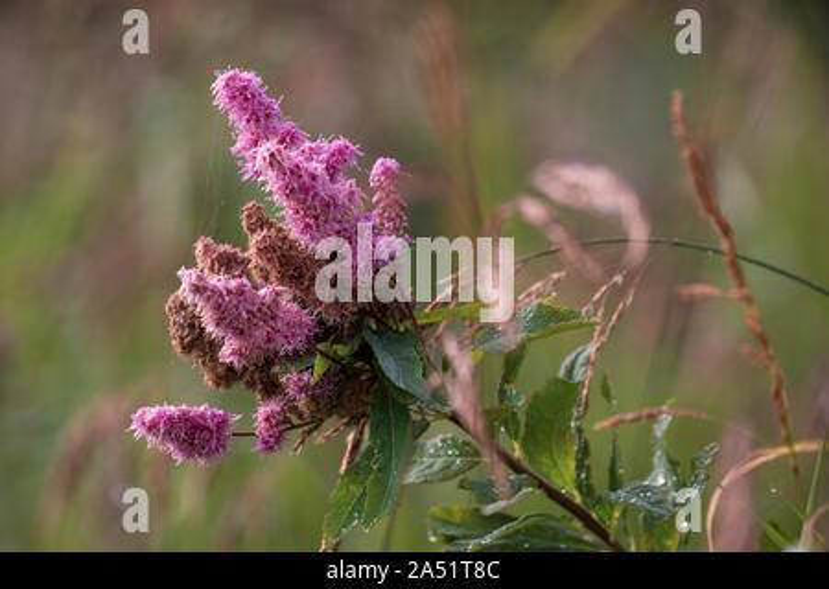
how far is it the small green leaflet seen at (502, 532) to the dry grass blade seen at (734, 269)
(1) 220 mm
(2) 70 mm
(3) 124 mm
(3)
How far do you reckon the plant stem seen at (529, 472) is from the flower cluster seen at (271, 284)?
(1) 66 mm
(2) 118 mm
(2)
